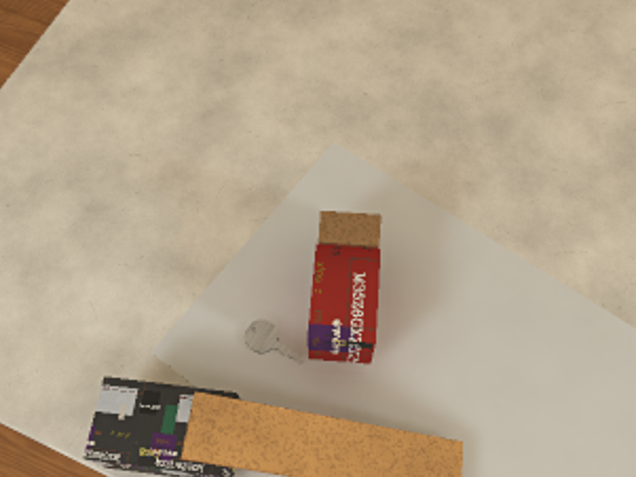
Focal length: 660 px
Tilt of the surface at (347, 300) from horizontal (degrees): 0°
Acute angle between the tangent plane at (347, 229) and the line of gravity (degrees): 71°
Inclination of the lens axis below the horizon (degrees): 64°
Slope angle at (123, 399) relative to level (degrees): 0°
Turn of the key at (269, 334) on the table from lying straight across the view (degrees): 34°
